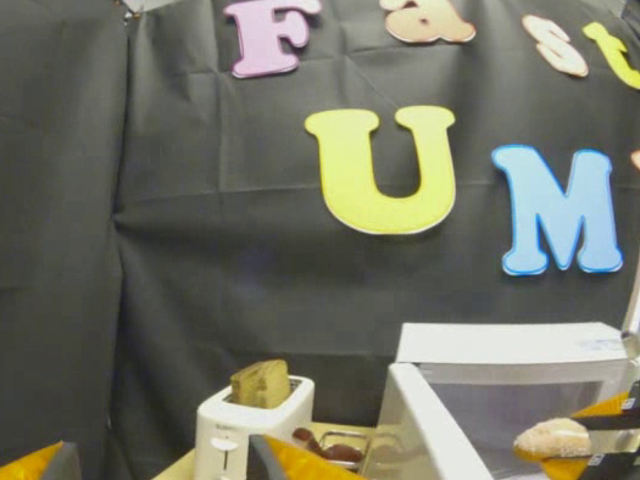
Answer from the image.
Depth to the tray located at x=335, y=448, please.
1: 296 centimetres 2: 162 centimetres 3: 49 centimetres 4: 89 centimetres
3
Depth to the surface at x=56, y=370, please.
1: 62 centimetres 2: 17 centimetres 3: 119 centimetres 4: 32 centimetres
1
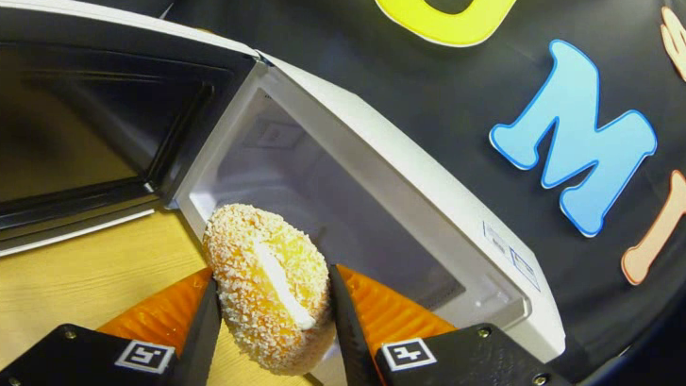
Depth to the round sesame-crusted bun located at x=271, y=285, please.
1: 21 centimetres 2: 7 centimetres 3: 12 centimetres
3
Depth to the surface at x=174, y=167, please.
1: 10 centimetres 2: 28 centimetres 3: 6 centimetres 4: 16 centimetres
2
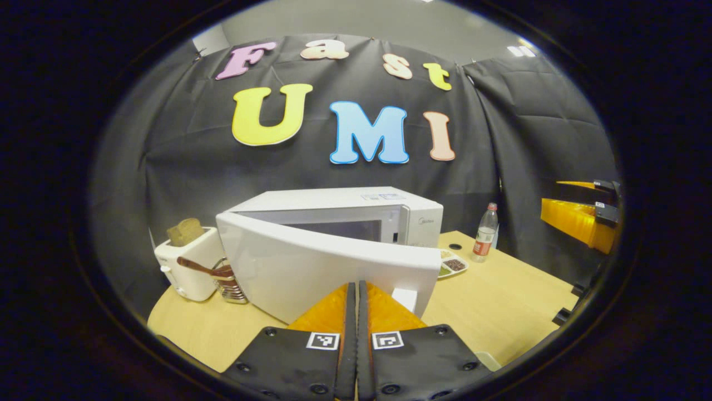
Depth to the handle located at x=405, y=298, please.
1: 115 centimetres 2: 13 centimetres 3: 27 centimetres 4: 55 centimetres
2
Depth to the surface at x=392, y=164, please.
1: 34 centimetres 2: 50 centimetres 3: 76 centimetres
3
